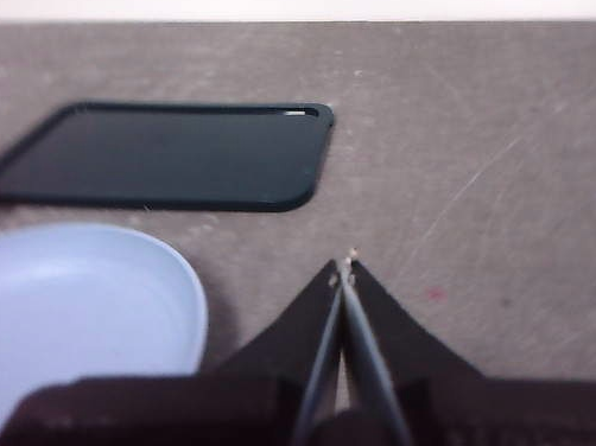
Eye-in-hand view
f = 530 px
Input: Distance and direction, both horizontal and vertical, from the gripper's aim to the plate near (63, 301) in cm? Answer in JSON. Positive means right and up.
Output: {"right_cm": -16.2, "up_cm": -11.2}
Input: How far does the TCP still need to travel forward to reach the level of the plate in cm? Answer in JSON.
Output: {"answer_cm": 14.8}
